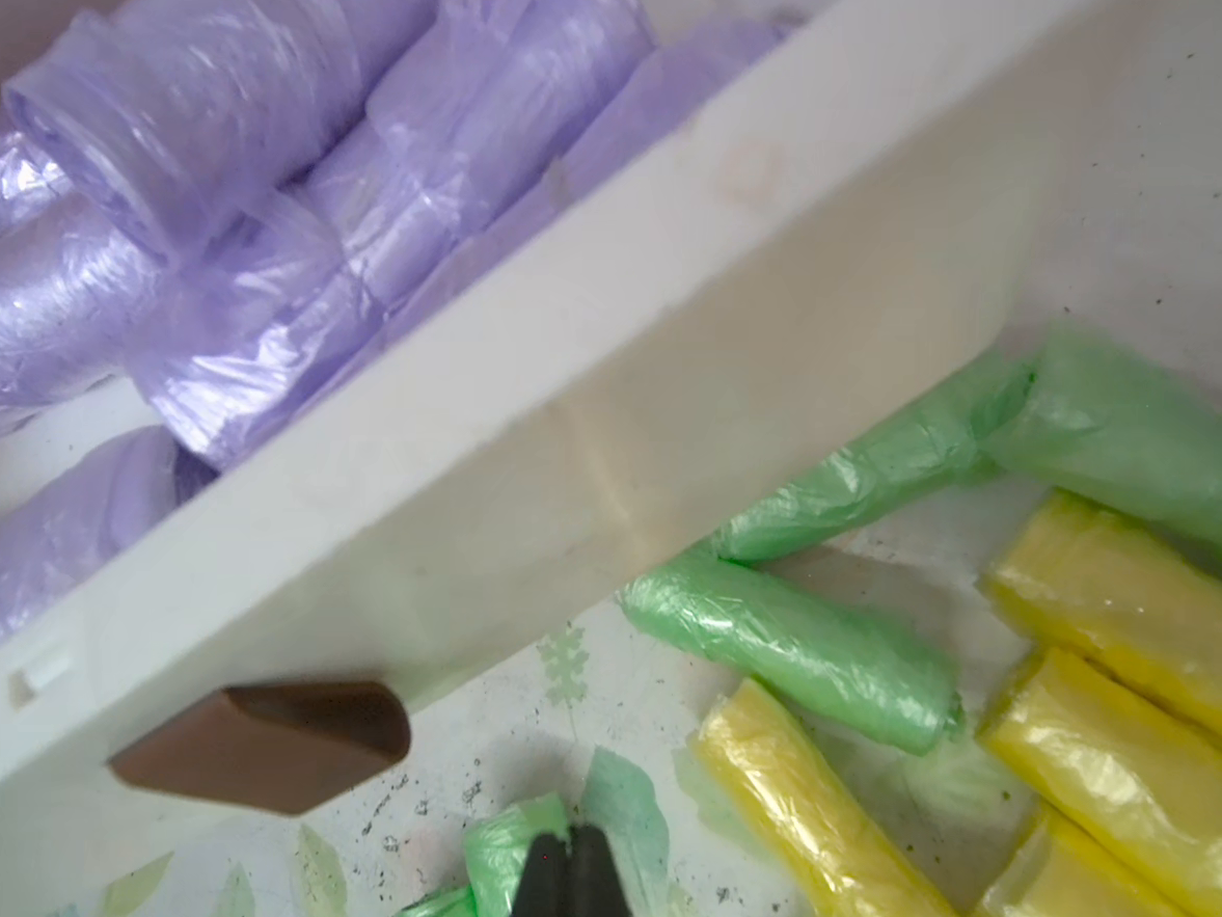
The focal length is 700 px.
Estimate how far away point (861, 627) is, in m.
0.21
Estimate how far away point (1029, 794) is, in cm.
21.4
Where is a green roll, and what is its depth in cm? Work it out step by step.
Pixel: (842, 659)
Edge pixels: (775, 689), (816, 598)
Size in the image = √((816 - 775)² + (689 - 598)²) = 100 px
Actual size ≈ 3.0 cm
Distance from the camera = focal length · actual size / size in the image = 700 · 3.0 / 100 = 21.0 cm
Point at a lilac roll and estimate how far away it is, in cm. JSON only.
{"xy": [191, 98], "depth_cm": 11.5}
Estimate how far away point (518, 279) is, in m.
0.06
